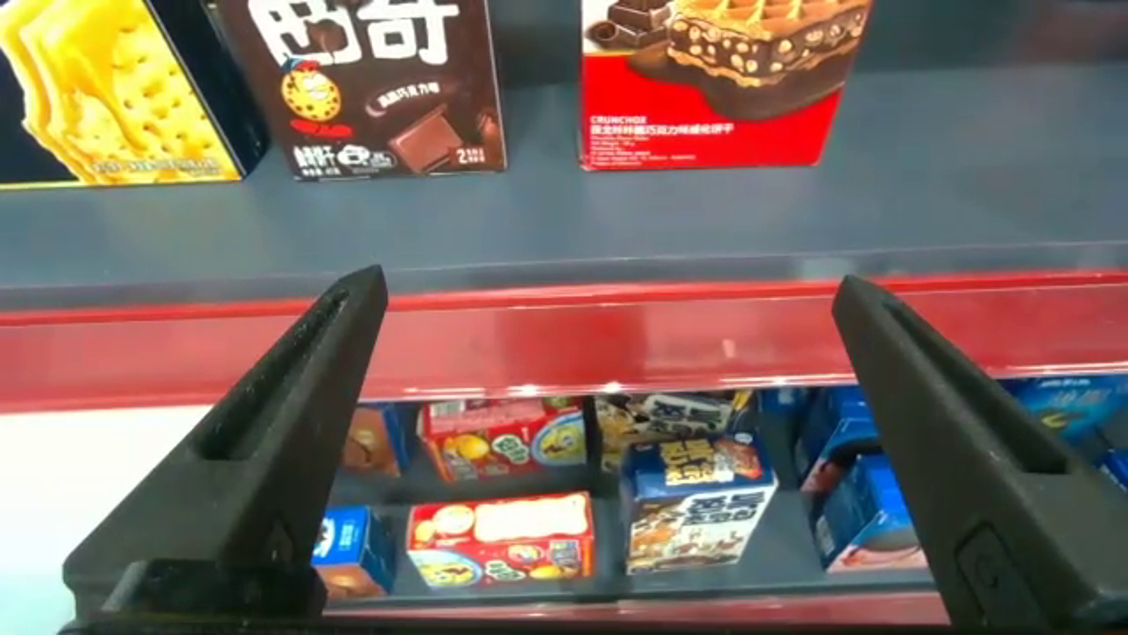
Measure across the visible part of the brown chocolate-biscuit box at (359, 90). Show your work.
Actual size ~ 9.6 cm
Endpoints: (251, 90), (497, 90)
Size in pixels = 497 - 251 = 246 px
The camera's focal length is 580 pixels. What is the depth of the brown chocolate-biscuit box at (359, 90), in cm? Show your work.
Depth = focal length * actual size / size in pixels = 580 * 9.6 / 246 = 22.6 cm
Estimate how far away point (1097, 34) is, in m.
0.31
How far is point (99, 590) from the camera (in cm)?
6.2
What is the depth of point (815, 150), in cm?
24.0
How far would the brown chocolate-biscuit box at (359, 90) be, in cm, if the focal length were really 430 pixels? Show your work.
Depth = focal length * actual size / size in pixels = 430 * 9.6 / 246 = 16.8 cm
